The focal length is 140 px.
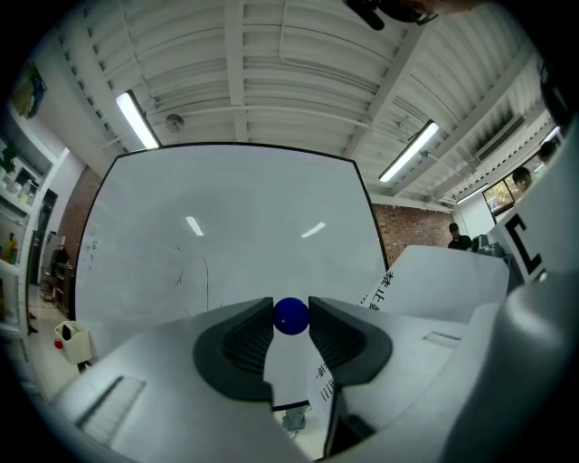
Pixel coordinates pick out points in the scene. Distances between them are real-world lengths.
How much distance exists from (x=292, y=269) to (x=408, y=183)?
3.443m

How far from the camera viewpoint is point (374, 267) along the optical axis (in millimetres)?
413

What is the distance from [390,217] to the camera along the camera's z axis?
8.930ft

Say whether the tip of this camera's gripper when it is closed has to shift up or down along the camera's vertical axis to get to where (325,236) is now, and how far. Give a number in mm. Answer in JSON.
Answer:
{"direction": "up", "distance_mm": 34}

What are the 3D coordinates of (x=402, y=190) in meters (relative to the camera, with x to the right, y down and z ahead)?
(2.553, -0.908, 2.509)

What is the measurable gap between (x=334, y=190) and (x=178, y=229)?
52.5cm

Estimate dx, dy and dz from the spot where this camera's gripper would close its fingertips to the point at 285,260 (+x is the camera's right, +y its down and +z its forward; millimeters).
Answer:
(-18, 28, 245)

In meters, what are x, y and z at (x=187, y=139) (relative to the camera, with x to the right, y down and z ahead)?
(-1.390, -1.244, 1.405)

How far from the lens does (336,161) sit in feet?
1.826

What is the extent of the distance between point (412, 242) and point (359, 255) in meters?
3.529

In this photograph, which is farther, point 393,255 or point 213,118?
point 393,255

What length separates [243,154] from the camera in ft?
1.497

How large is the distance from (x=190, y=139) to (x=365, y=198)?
2205 mm

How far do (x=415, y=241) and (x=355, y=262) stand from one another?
3.711 meters

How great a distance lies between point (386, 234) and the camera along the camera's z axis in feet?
8.306

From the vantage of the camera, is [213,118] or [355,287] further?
[213,118]

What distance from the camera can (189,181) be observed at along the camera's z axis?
1.216 feet

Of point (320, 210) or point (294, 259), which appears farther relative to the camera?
point (320, 210)

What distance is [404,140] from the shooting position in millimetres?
1337

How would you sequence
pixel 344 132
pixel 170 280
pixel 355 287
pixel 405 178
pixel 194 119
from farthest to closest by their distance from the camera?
pixel 405 178, pixel 344 132, pixel 194 119, pixel 355 287, pixel 170 280

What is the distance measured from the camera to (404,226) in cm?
273.9

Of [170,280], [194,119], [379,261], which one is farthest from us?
[194,119]

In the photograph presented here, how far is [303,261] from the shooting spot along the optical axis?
365mm

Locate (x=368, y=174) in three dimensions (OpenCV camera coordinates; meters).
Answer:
(1.558, -1.109, 2.351)

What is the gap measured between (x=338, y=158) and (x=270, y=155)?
32.0 cm

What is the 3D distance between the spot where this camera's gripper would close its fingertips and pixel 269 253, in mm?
250

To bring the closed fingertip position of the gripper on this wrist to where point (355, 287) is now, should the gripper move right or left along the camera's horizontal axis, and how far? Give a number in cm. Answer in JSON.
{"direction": "right", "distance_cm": 19.1}
